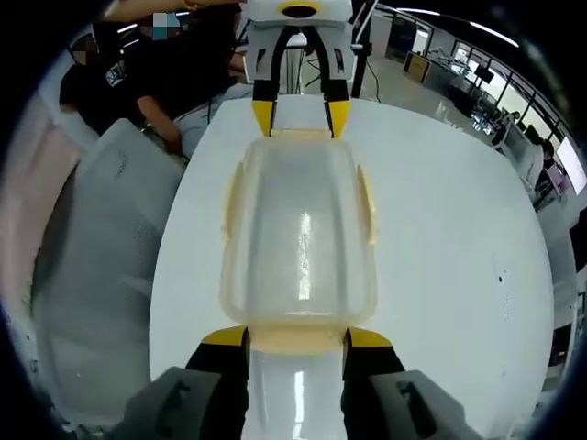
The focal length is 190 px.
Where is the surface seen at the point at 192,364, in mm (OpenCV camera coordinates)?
(-44, 55, 60)

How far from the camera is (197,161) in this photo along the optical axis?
0.30 metres

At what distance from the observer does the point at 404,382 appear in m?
0.05

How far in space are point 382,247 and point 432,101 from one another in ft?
12.44

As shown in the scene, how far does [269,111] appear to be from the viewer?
0.527 ft

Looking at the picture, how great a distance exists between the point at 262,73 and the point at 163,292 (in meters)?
0.28

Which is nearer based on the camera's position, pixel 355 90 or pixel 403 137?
pixel 403 137

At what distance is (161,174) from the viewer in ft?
0.89

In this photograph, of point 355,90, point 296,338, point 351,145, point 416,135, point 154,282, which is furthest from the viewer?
point 355,90

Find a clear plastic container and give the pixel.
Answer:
(298,229)

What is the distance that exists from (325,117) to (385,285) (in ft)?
1.15

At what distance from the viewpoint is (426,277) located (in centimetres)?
21.4

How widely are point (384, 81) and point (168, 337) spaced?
12.554 ft

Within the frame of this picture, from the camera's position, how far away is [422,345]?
17.6 centimetres

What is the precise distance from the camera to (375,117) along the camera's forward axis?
371 mm

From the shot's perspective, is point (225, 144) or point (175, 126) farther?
point (175, 126)

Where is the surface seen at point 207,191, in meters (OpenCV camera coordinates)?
(-0.135, -0.069, 0.273)

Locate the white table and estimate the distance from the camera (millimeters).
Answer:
(459,257), 225 millimeters

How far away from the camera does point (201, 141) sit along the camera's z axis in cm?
33.0
